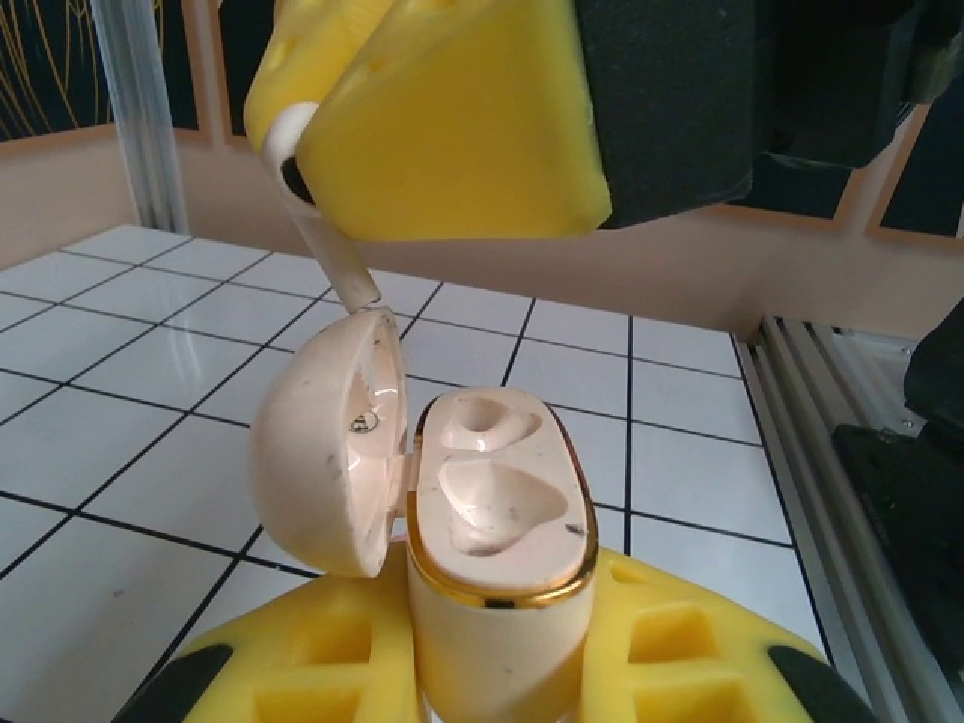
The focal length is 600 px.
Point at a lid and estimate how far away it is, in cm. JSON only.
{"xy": [333, 417], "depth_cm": 5.8}
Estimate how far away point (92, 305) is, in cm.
52.7
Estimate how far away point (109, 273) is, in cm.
58.5
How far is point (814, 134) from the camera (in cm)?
10.4
